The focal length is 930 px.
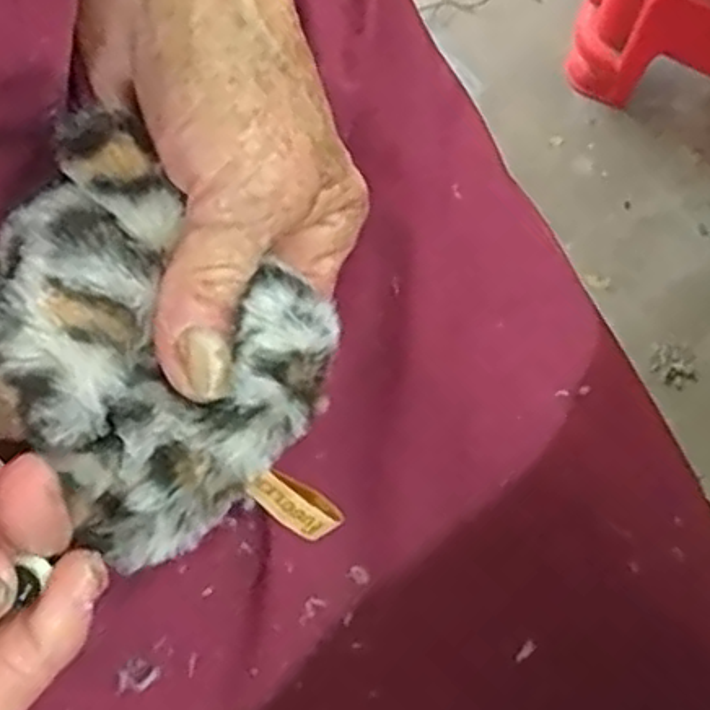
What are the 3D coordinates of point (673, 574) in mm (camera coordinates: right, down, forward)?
(106, 73, 308)

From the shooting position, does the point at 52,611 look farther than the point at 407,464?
No

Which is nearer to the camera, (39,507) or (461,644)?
(39,507)

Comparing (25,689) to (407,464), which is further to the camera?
(407,464)

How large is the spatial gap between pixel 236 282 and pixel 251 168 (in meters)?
0.029

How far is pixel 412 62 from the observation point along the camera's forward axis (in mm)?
342

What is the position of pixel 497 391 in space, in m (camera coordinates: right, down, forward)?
(0.049, 0.012, 0.316)

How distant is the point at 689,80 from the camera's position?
101.7cm

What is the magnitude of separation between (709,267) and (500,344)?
0.760 m

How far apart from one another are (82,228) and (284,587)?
0.139m

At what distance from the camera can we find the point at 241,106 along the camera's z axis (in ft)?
0.721

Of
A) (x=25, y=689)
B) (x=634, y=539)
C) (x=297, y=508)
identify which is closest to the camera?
(x=25, y=689)

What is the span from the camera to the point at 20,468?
227 mm

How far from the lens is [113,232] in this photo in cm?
24.0

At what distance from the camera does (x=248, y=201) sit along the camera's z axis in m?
0.224

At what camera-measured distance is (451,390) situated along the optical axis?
0.317m

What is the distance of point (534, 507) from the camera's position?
1.031 ft

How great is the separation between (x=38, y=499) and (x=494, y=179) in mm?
206

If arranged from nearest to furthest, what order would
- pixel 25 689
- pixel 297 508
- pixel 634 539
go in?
pixel 25 689 < pixel 297 508 < pixel 634 539

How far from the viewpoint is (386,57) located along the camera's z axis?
13.14 inches

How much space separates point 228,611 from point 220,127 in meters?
0.169

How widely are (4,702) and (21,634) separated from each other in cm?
1.6

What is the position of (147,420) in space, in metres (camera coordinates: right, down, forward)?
(-0.052, 0.017, 0.241)
